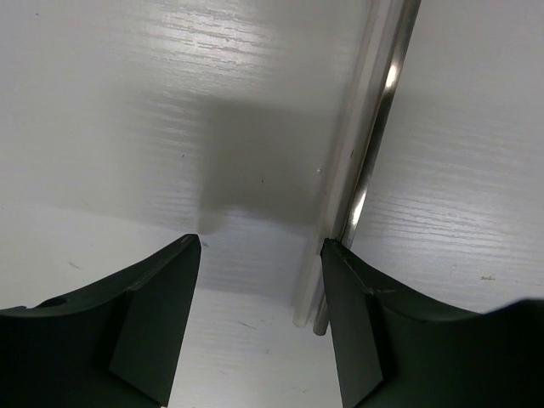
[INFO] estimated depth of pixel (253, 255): 16.3 centimetres
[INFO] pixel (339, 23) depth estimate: 11.4 centimetres
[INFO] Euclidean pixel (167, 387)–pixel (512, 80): 16.1 centimetres
